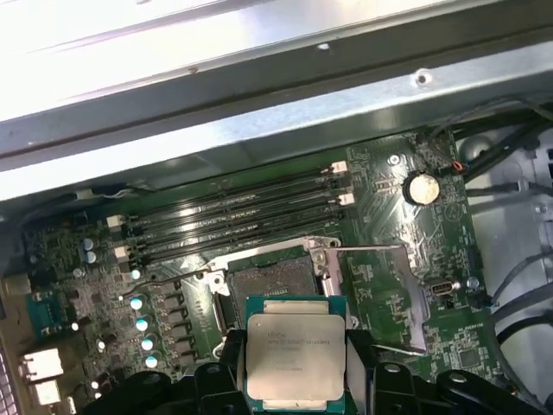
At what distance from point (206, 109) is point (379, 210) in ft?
0.58

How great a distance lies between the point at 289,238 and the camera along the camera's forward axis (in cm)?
23.3

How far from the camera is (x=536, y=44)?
8.2cm

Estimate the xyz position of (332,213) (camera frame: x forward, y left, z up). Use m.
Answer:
(0.231, -0.038, 0.000)

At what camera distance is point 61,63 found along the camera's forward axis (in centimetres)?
24.9

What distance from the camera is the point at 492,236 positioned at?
0.814ft

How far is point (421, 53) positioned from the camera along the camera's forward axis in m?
0.08

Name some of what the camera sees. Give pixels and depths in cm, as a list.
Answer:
- motherboard socket [272,280]: 23.4 cm
- cpu [294,354]: 14.8 cm

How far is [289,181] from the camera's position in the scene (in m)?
0.23

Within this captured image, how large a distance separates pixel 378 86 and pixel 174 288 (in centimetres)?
19.5

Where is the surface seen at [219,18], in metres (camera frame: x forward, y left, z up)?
(0.250, 0.041, 0.143)

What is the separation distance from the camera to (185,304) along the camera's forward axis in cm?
23.7

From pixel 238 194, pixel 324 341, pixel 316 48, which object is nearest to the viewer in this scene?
pixel 316 48

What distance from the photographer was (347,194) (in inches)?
8.55

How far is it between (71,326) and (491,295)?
0.30m

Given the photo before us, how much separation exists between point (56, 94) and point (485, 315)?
13.65 inches

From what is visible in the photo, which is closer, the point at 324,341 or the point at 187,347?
the point at 324,341

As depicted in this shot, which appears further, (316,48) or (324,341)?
(324,341)
